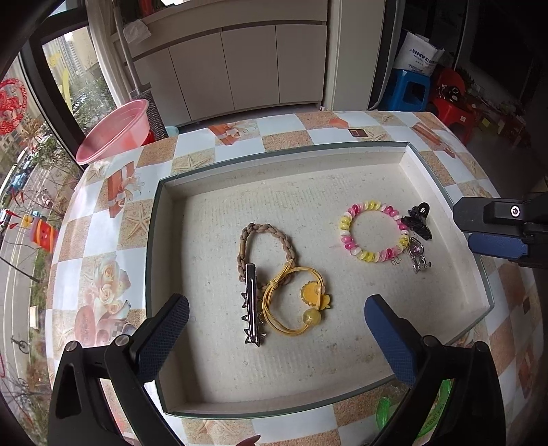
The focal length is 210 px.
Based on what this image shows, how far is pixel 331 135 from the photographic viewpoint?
25.9 cm

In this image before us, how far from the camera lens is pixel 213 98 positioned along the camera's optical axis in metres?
1.041

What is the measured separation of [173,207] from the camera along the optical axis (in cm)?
20.7

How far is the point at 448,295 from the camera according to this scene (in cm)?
14.9

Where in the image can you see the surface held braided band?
(264, 237)

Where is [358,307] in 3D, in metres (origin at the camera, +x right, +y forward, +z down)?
(0.066, 0.152, 0.058)

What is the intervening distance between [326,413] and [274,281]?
0.383ft

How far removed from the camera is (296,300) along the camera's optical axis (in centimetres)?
15.9

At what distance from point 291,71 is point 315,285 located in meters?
1.277

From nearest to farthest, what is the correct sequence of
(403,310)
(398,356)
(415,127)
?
(398,356)
(403,310)
(415,127)

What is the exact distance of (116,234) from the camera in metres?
0.194

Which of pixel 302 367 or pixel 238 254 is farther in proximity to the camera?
pixel 238 254

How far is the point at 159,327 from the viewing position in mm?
74

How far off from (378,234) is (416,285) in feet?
0.199

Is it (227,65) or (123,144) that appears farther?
(227,65)

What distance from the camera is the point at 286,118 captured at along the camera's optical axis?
284mm

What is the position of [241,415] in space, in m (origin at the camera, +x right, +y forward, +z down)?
(-0.022, 0.097, 0.116)

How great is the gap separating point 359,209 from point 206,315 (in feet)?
0.541
